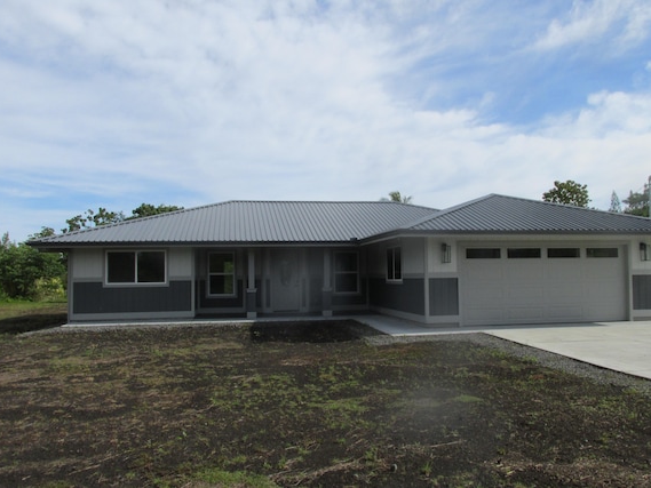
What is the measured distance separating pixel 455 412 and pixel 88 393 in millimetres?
4656

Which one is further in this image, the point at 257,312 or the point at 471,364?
the point at 257,312

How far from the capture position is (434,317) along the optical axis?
12.7 m

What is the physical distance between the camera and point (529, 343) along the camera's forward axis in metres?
10.1

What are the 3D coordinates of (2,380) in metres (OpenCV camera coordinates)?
(-4.75, 2.01, 7.82)

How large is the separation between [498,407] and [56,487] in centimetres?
433

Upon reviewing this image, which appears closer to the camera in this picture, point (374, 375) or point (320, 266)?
point (374, 375)

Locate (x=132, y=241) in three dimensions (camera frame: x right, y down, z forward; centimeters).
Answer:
(-539, -6, 1470)

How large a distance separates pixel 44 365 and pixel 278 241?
745 cm

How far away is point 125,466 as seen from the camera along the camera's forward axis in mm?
4320

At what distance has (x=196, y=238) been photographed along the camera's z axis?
49.9 feet

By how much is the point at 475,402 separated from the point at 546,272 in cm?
842

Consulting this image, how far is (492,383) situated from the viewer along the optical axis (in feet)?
22.7

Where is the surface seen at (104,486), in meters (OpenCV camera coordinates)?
(-1.65, 1.82, 3.96)

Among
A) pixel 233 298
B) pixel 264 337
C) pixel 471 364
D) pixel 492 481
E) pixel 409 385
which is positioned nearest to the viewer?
pixel 492 481

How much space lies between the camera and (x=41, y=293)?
1054 inches

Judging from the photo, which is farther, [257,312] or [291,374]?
[257,312]

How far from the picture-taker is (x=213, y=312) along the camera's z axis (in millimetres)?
16827

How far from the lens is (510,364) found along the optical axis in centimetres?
822

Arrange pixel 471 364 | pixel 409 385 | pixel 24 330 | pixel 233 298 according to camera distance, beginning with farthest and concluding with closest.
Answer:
1. pixel 233 298
2. pixel 24 330
3. pixel 471 364
4. pixel 409 385

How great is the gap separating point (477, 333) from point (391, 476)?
8.34m

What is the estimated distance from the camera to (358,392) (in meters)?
6.62

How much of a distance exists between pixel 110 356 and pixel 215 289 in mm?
7209
